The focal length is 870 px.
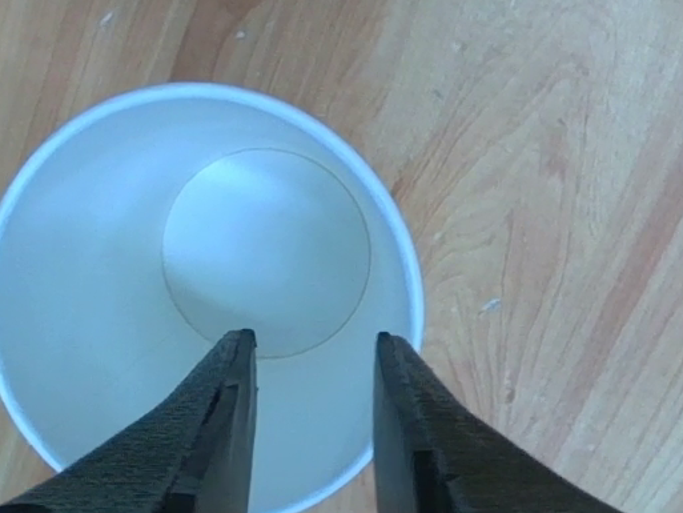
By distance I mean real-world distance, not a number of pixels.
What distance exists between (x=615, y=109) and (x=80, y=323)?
0.156 m

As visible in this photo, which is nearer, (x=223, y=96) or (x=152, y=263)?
(x=223, y=96)

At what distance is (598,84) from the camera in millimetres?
244

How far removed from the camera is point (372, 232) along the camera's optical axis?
0.814 feet

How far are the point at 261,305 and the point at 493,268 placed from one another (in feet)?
0.227

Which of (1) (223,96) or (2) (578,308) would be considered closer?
(1) (223,96)

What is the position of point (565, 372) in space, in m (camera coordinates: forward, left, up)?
(0.257, -0.066, -0.034)

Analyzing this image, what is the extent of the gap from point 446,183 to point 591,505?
0.178m

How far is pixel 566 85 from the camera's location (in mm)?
245

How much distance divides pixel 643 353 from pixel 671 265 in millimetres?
27

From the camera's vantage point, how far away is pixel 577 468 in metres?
0.260

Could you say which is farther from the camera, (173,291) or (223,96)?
(173,291)

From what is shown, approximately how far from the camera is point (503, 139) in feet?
0.816

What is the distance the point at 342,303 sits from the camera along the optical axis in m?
0.256

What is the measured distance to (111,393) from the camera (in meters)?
0.201

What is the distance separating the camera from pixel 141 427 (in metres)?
0.100

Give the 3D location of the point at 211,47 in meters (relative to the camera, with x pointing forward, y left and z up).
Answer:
(0.251, 0.038, 0.061)
